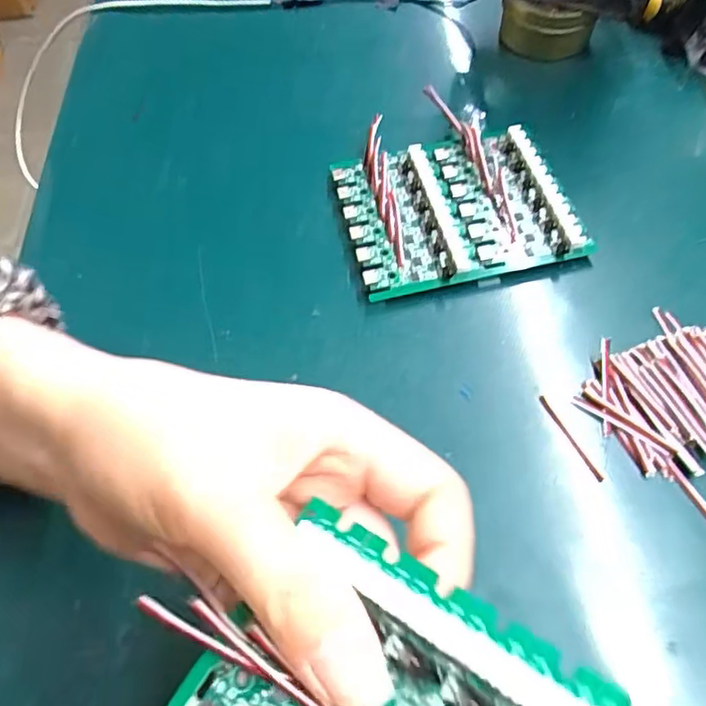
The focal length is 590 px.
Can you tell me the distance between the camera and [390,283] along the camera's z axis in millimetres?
309

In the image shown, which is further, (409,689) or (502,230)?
(502,230)

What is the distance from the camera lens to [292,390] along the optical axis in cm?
17.8

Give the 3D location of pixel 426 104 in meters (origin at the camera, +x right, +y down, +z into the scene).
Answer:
(0.047, -0.159, 0.374)

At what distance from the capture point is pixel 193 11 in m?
0.46

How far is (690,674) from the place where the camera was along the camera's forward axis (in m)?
0.22

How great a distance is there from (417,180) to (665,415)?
180 mm

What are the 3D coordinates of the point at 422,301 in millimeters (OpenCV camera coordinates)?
(37, -28, 311)

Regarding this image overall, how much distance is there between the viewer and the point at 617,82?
1.270 feet

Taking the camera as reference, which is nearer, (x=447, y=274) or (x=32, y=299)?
(x=32, y=299)

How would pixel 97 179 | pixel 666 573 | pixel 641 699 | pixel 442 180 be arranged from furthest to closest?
pixel 97 179
pixel 442 180
pixel 666 573
pixel 641 699

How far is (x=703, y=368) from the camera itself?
264 mm

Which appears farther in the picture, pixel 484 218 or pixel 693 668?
pixel 484 218

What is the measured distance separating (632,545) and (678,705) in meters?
0.06

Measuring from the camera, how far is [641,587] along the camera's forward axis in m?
0.23

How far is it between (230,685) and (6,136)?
6.220 ft

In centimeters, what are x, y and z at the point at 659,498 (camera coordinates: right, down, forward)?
(13.2, 6.2, 25.2)

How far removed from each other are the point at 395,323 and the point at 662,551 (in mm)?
159

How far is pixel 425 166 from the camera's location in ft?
1.12

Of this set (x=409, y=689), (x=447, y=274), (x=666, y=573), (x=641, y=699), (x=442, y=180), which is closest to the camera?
(x=409, y=689)

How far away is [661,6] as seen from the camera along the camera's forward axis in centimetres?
39.4

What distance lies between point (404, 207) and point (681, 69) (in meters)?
0.23

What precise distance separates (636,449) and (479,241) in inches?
5.15
